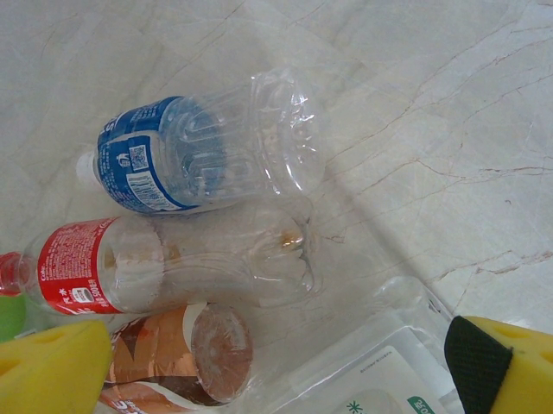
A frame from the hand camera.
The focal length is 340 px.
depth of point <365, 127> - 7.9 inches
depth of point <94, 352> - 3.4 inches
depth of point <260, 27> - 8.5 inches
depth of point <431, 384> - 6.0 inches
